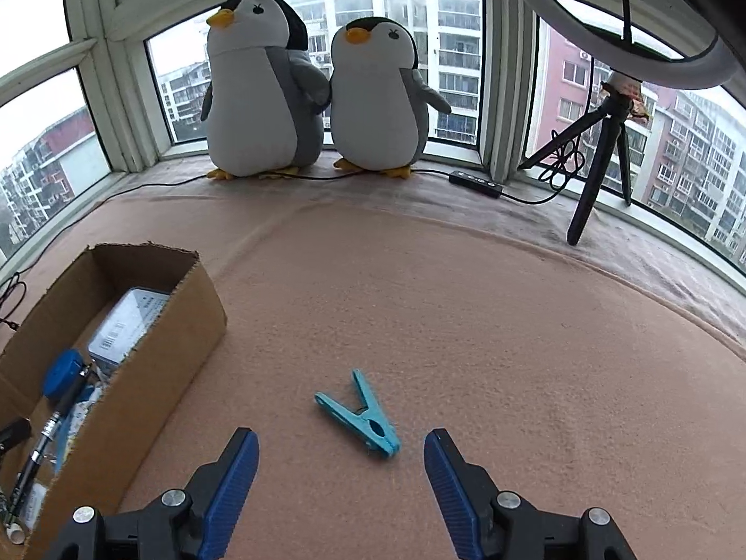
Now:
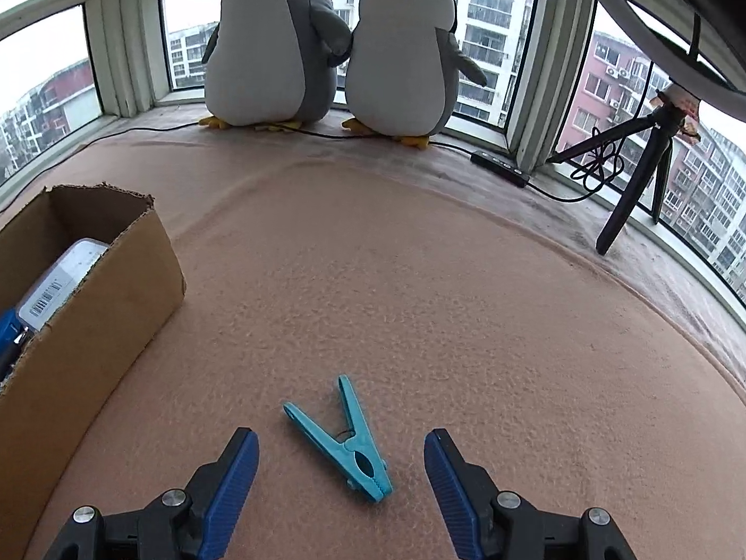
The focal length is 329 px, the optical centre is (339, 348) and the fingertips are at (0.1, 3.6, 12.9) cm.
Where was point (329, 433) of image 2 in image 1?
[350, 410]
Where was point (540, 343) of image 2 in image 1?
[516, 328]
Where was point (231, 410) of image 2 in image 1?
[275, 405]
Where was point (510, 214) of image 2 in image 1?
[487, 226]
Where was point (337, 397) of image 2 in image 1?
[354, 386]
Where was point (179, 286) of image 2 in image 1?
[222, 318]
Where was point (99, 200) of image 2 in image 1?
[145, 256]
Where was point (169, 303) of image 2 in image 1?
[216, 332]
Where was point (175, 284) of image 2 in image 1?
[219, 317]
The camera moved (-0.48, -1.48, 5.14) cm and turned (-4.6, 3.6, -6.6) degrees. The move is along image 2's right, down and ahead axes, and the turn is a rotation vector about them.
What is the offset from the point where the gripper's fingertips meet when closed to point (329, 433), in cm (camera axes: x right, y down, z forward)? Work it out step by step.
Same point in image 1: (350, 410)
Lens distortion: small
Corrected for the turn = (350, 410) rotated by (4.6, -3.6, 6.6) degrees = (324, 383)
Disparity in y = 383 - 433 = -50 px
Pixels from centre = 383 - 348 = 35 px
Depth = (focal length * move down - pixels from centre * move ahead) / disparity = (329 * (-1.48) - 35 * 5.14) / (-50) = (-486.92 - 179.9) / (-50) = -666.82 / (-50) = 13.3 cm
Right of the camera = (x - centre x) * depth / focal length = (329 - 339) * 13.3 / 329 = -0.4 cm
Down from the camera = (y - centre y) * depth / focal length = (433 - 348) * 13.3 / 329 = 3.4 cm
From the fingertips = (right, down, depth) - fingertips = (-0.4, 3.4, 13.3) - (0.1, 3.6, 12.9) = (-0.5, -0.2, 0.4) cm
Between the fingers? yes
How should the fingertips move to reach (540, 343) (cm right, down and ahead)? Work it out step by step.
Same point in image 1: (516, 328)
Lens distortion: too large to triangulate
Estimated depth ~ 16.9 cm
Right of the camera ~ 11.9 cm
Down from the camera ~ -0.3 cm
From the fingertips = (right, down, depth) - fingertips = (11.9, -0.3, 16.9) - (0.1, 3.6, 12.9) = (11.8, -3.9, 4.0) cm
Between the fingers? no
